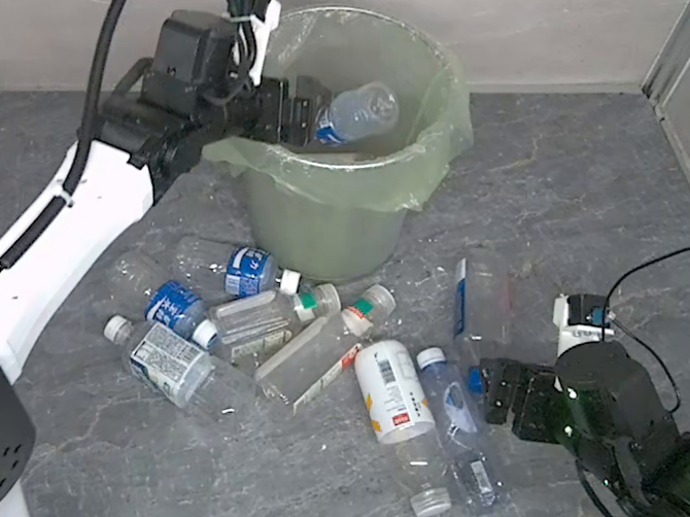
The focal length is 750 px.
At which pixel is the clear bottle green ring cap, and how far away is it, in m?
(246, 330), 0.902 m
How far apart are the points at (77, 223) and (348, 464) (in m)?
0.507
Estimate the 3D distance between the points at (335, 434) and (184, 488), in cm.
18.3
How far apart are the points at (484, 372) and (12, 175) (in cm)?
72.2
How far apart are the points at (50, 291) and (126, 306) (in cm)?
47.1
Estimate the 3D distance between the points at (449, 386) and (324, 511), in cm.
21.0
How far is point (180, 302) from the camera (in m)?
0.921
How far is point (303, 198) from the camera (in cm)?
82.9
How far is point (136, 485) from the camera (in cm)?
84.4
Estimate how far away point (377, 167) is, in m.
0.772
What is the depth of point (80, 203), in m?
0.532
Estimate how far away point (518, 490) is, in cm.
84.0
